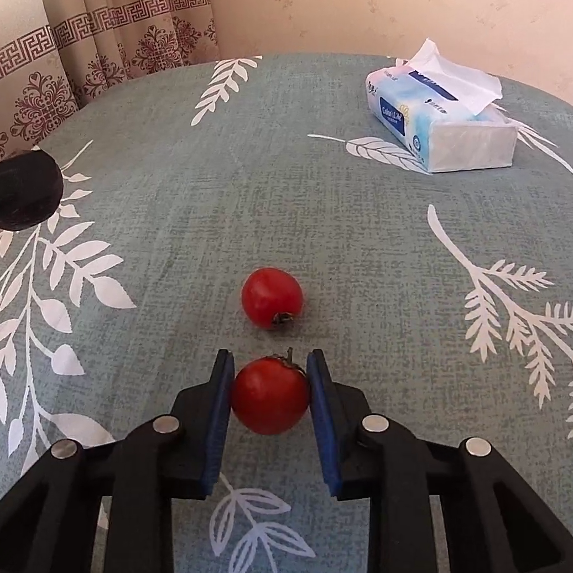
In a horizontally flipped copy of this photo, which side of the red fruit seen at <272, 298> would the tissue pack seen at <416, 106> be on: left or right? left
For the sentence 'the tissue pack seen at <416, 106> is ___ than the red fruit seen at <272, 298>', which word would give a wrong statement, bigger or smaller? smaller
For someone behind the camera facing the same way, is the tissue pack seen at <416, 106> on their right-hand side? yes
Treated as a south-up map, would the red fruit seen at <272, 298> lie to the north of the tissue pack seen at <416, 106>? yes
